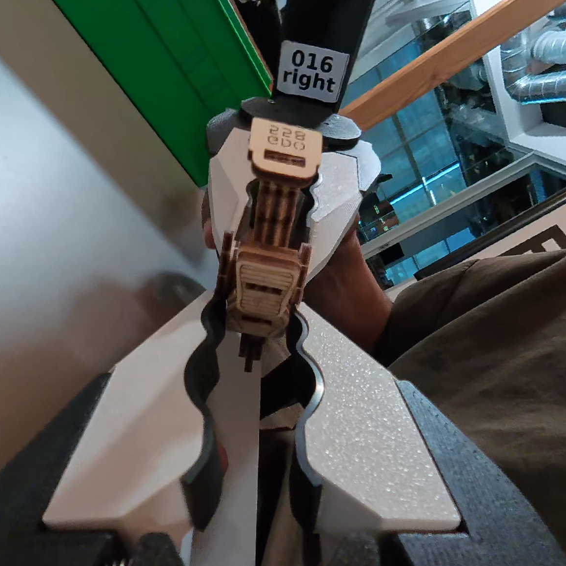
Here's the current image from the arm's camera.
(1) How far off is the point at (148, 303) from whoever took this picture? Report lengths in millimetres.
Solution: Depth: 215 millimetres.
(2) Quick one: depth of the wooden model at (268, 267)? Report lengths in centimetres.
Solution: It's roughly 11.0 centimetres from the lens.
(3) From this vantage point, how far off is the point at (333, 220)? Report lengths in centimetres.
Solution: About 17.1 centimetres from the camera.
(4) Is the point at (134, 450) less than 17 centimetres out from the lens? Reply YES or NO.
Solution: YES.
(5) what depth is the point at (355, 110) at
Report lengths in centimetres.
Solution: Close to 270.2 centimetres.
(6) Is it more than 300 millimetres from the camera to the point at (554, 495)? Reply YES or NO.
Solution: NO.
